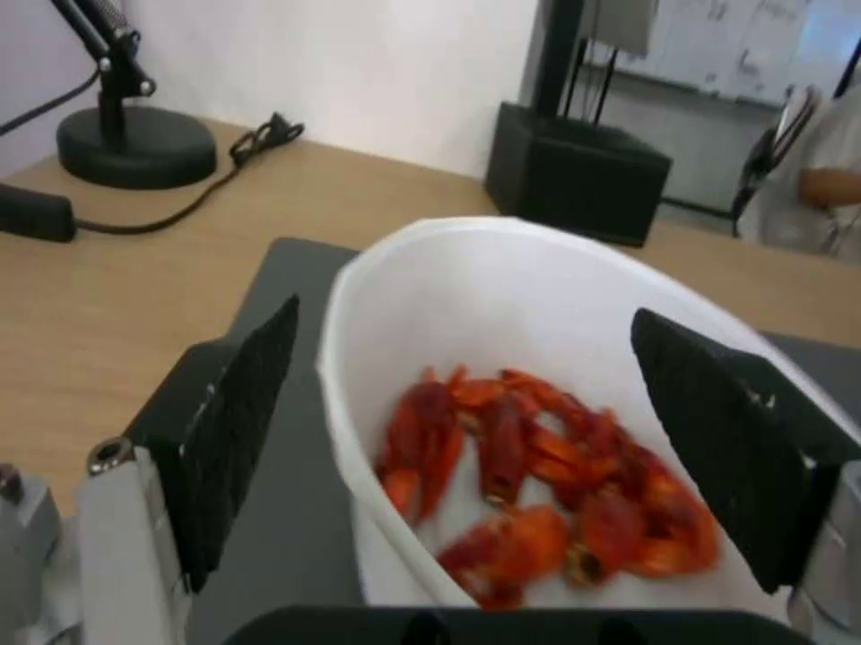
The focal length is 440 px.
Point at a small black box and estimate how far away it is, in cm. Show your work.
Position in the image: (563, 173)
Edge pixels: (492, 153), (659, 197)
Size in pixels = √((659 - 492)² + (197 - 153)²) = 173 px
True size ≈ 22.5 cm
Distance = focal length × true size / size in pixels = 440 × 22.5 / 173 = 57.2 cm
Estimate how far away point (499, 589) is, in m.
0.186
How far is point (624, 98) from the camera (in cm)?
277.2
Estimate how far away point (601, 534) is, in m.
0.203
